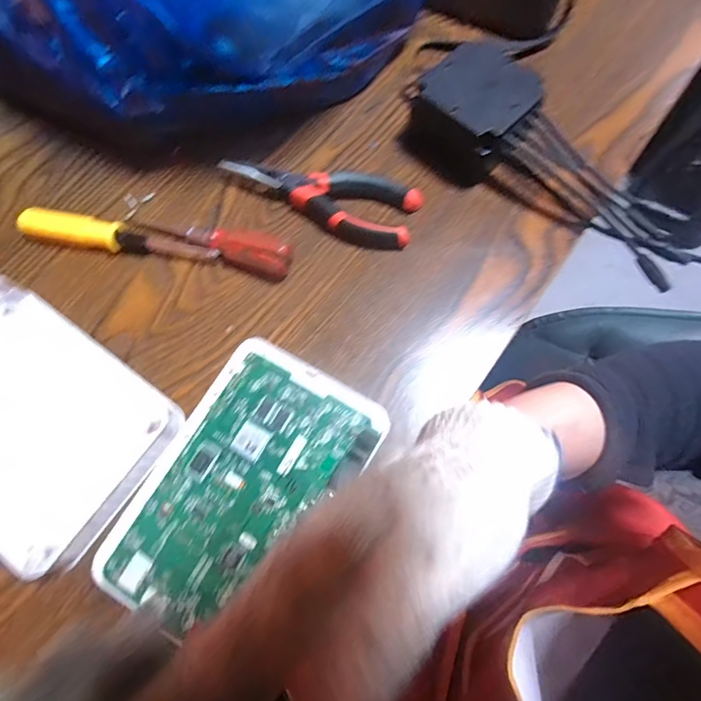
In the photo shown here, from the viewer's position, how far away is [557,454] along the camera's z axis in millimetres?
184

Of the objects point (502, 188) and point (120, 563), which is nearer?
point (120, 563)

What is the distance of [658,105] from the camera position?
37.7 centimetres

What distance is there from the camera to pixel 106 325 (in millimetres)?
317

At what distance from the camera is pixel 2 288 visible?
30.8 cm

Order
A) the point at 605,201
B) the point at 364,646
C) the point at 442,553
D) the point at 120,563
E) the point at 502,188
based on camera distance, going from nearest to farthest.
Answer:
1. the point at 364,646
2. the point at 442,553
3. the point at 120,563
4. the point at 605,201
5. the point at 502,188

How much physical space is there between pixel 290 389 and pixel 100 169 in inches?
9.93

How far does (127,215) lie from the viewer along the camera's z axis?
0.342 meters

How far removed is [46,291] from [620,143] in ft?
1.571

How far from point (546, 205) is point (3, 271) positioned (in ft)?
1.393

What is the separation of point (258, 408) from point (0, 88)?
14.50 inches

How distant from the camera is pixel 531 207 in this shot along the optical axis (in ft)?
1.129

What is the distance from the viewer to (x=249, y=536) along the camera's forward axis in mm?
264

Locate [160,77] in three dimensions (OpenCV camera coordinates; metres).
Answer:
(-0.133, -0.191, 0.301)

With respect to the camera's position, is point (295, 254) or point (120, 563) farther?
point (295, 254)

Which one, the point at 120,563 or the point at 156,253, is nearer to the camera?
the point at 120,563

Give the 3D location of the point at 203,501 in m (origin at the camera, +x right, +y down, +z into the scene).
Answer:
(-0.093, 0.095, 0.272)

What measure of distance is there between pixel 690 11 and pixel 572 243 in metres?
0.288

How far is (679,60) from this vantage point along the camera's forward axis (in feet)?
1.261

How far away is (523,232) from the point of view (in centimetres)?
33.4

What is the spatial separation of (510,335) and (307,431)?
16.1 centimetres

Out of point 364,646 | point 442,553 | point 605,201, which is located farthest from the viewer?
point 605,201

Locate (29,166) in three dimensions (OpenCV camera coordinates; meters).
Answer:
(-0.272, -0.156, 0.365)
